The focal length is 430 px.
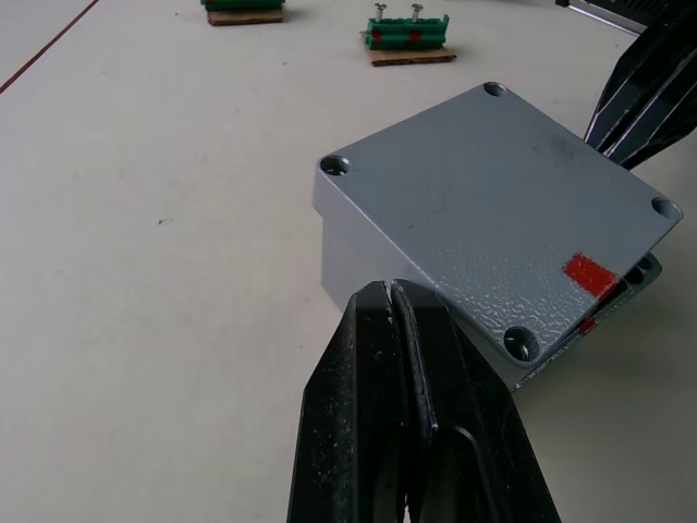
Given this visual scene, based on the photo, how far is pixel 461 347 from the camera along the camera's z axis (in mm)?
74

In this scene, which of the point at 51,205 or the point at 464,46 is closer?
the point at 51,205

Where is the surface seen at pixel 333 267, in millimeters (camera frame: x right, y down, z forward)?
(-5, 2, 130)

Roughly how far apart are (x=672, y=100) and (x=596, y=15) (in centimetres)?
22.1

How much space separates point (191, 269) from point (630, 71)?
162 millimetres

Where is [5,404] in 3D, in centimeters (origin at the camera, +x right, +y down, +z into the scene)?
(-9.7, 4.1, 11.9)

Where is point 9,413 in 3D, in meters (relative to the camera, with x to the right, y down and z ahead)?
(-0.095, 0.043, 0.118)

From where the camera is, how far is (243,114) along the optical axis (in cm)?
19.9

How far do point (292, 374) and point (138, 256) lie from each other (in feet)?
0.230

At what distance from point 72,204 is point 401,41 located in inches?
7.07

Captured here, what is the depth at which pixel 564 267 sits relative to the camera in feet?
0.323

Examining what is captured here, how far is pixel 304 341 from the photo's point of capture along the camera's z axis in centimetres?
13.9

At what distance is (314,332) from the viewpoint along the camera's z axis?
141mm

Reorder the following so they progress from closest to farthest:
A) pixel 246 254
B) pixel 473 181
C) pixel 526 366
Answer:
pixel 526 366 → pixel 473 181 → pixel 246 254

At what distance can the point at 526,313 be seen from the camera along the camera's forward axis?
0.091 meters

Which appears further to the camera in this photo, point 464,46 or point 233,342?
point 464,46

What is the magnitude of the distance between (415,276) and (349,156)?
0.037m

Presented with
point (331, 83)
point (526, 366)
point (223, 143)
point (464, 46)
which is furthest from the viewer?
point (464, 46)

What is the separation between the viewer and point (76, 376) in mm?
125

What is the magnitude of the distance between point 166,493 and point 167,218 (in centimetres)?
9.4

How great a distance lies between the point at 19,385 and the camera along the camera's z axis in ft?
0.400

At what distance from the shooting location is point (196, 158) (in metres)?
0.181

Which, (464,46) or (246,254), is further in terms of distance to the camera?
(464,46)
